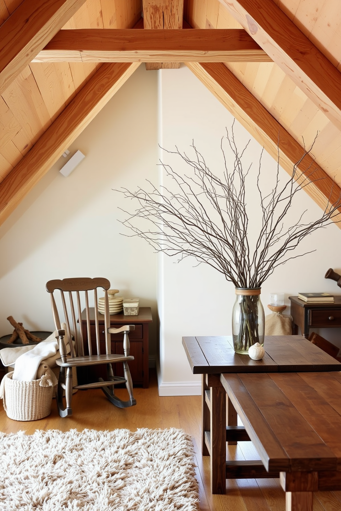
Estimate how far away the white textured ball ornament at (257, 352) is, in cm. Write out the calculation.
Edge pixels: (256, 342), (256, 360)
Physical span ≈ 9.0 cm
Span in the image = 360 − 342 = 18 px
Focal length ≈ 450 px
Distance = focal length × physical span / span in the image = 450 × 9.0 / 18 = 225.0 cm
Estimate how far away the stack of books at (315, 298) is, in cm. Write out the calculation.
Edge pixels: (297, 297), (333, 298)
Physical span ≈ 27.3 cm
Span in the image = √((333 − 297)² + (298 − 297)²) = 36 px
Distance = focal length × physical span / span in the image = 450 × 27.3 / 36 = 341.2 cm
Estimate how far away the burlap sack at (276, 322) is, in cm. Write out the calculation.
Edge pixels: (264, 324), (291, 324)
Physical span ≈ 21.3 cm
Span in the image = 291 − 264 = 27 px
Distance = focal length × physical span / span in the image = 450 × 21.3 / 27 = 355.0 cm
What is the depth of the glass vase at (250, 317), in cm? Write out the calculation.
Edge pixels: (247, 288), (247, 354)
Physical span ≈ 33.7 cm
Span in the image = 354 − 288 = 66 px
Distance = focal length × physical span / span in the image = 450 × 33.7 / 66 = 229.8 cm
